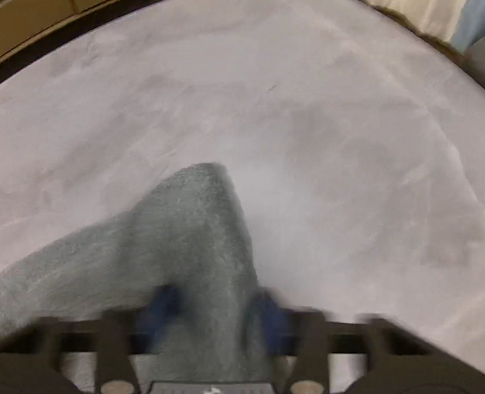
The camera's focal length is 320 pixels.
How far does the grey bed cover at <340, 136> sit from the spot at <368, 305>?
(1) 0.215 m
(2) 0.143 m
(2)
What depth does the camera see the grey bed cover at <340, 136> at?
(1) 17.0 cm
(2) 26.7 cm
(2)
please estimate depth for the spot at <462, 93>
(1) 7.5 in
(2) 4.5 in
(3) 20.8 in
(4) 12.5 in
(4)
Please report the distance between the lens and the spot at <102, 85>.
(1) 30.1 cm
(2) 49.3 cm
(1)
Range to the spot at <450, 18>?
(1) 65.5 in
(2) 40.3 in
(2)
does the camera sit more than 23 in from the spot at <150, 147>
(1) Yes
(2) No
(2)
